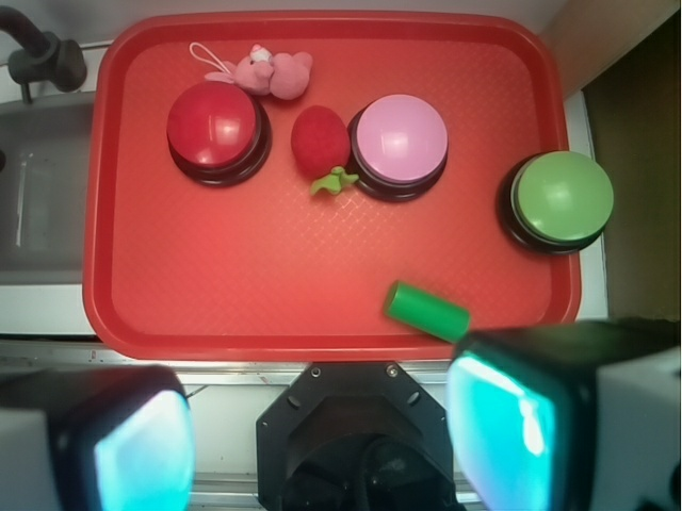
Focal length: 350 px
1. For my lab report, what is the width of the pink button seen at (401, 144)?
7.5 cm
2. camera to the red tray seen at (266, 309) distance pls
29.6 cm
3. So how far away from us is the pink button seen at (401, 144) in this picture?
27.4 cm
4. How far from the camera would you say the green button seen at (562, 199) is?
26.0 cm
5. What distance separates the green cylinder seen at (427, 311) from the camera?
27.0 cm
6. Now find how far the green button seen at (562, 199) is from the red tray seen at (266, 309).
24.9 cm
